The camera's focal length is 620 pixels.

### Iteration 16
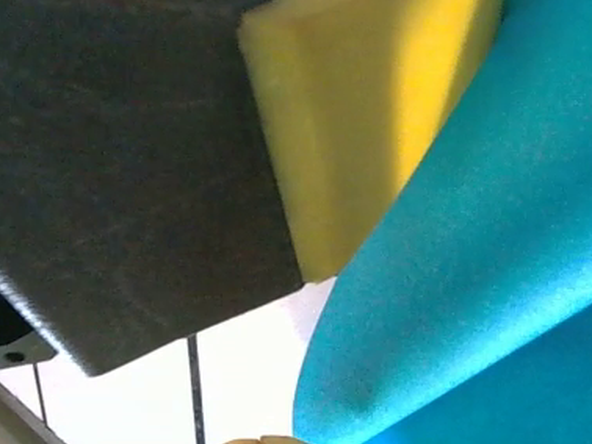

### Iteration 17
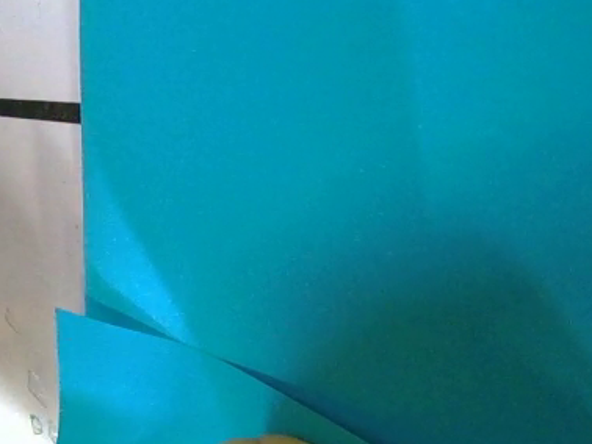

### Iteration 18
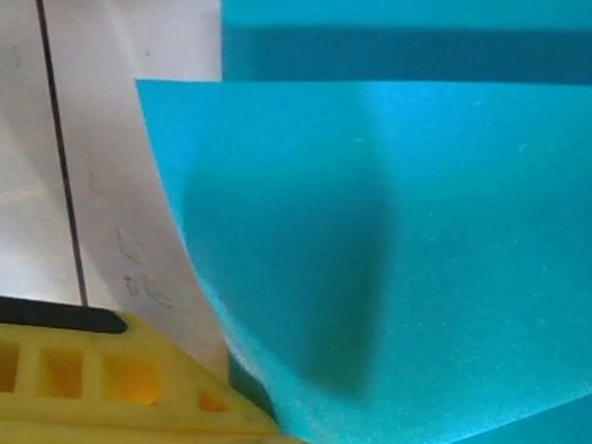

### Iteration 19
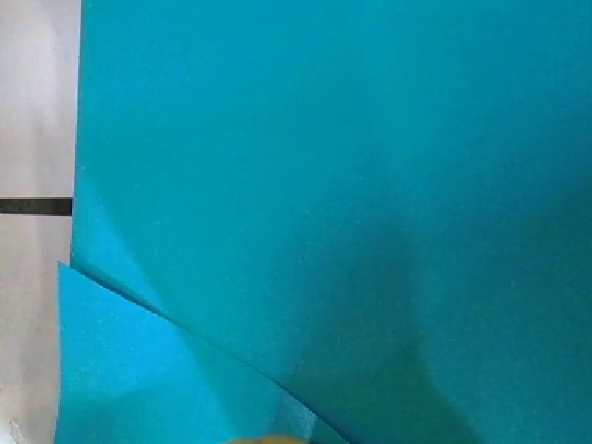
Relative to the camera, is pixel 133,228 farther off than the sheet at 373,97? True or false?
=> true
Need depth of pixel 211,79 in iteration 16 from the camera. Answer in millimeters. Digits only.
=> 46
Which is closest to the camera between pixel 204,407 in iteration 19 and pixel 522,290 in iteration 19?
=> pixel 522,290 in iteration 19
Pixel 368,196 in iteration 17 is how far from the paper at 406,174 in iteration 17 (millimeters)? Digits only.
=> 6
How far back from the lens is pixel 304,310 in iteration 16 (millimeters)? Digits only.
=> 113
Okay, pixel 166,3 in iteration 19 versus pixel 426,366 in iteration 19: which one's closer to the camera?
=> pixel 426,366 in iteration 19
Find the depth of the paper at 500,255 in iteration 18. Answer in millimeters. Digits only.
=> 73
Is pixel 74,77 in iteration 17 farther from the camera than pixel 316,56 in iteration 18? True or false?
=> true
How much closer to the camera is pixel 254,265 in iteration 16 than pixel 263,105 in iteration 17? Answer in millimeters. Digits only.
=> 23
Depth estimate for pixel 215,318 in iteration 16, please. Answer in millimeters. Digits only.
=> 72
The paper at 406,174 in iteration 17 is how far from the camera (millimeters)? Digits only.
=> 74
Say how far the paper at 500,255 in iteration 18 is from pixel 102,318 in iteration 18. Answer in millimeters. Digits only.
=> 76
